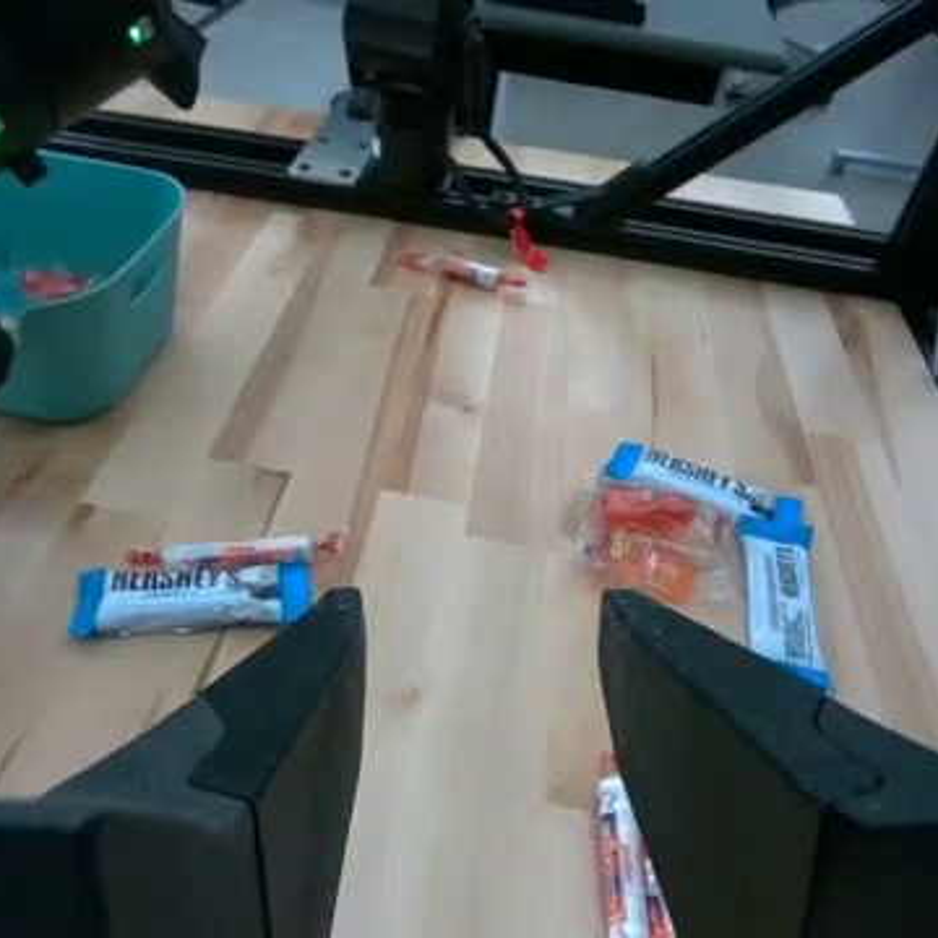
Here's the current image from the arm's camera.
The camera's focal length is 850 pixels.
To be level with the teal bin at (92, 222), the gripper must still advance 401 mm.
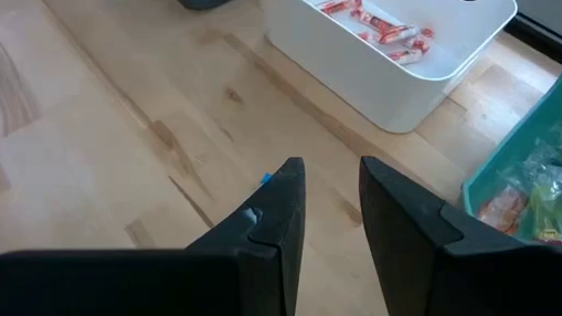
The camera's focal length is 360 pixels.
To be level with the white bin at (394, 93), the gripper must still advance 153 mm.
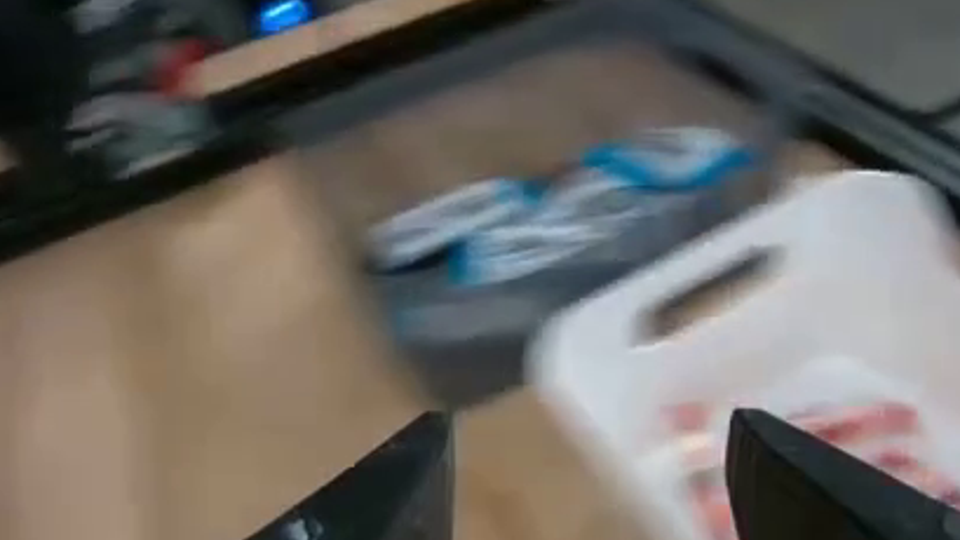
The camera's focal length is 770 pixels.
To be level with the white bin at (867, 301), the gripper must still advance 159 mm.
